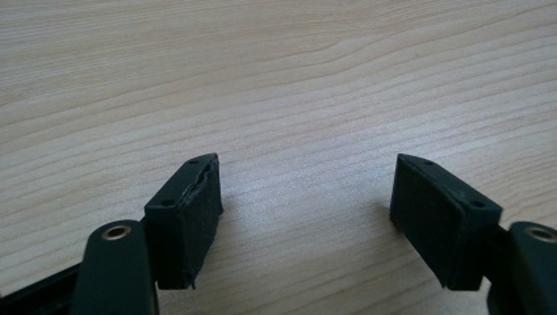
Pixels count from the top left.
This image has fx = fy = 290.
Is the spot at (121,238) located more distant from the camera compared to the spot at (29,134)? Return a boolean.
False
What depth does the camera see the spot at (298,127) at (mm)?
127
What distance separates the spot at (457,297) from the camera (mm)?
93
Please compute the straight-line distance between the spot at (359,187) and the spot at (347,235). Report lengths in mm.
20
